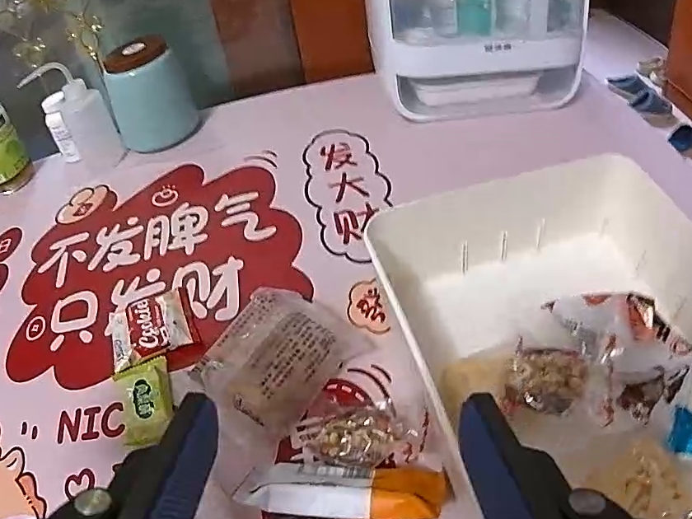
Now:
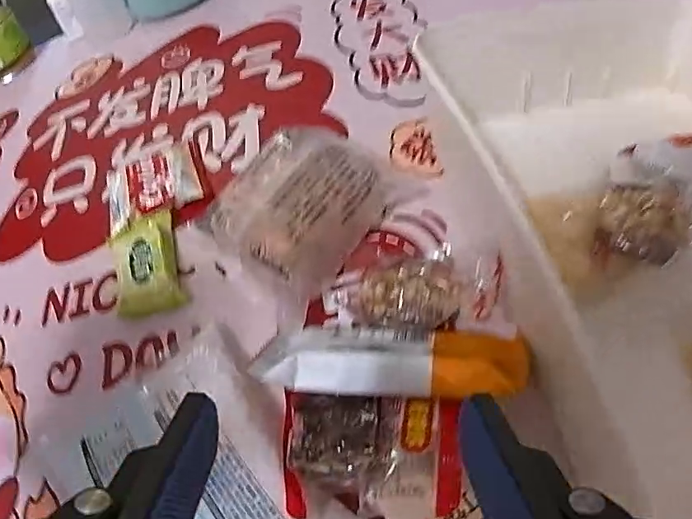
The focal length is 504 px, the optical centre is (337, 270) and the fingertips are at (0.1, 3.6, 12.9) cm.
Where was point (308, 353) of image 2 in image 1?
[278, 485]
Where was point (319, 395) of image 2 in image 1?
[286, 515]
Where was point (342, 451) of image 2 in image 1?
out of view
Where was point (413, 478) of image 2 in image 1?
out of view
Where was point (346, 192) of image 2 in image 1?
[309, 355]
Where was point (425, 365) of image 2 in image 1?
[366, 496]
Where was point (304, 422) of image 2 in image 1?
out of view
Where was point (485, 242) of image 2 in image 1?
[418, 396]
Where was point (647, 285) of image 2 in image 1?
[551, 426]
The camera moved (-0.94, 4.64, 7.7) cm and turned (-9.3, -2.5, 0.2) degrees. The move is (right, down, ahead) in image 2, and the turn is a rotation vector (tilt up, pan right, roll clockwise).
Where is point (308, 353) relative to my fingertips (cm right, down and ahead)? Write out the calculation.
Same point in image 1: (278, 485)
Lens distortion: too large to triangulate
Estimated depth ≈ 23.5 cm
Right of the camera = (x − centre x) × depth / focal length = (308 − 337) × 23.5 / 504 = -1.4 cm
Down from the camera = (y − centre y) × depth / focal length = (353 − 270) × 23.5 / 504 = 3.9 cm
From the fingertips = (right, down, depth) − fingertips = (-1.4, 3.9, 23.5) − (0.1, 3.6, 12.9) = (-1.5, 0.3, 10.6) cm
Between the fingers? no
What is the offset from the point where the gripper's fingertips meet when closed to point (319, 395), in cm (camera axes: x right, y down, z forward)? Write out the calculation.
Same point in image 1: (286, 515)
Lens distortion: too large to triangulate
Estimated depth ≈ 23.4 cm
Right of the camera = (x − centre x) × depth / focal length = (319 − 337) × 23.4 / 504 = -0.8 cm
Down from the camera = (y − centre y) × depth / focal length = (395 − 270) × 23.4 / 504 = 5.8 cm
From the fingertips = (right, down, depth) − fingertips = (-0.8, 5.8, 23.4) − (0.1, 3.6, 12.9) = (-0.9, 2.2, 10.5) cm
Between the fingers? no
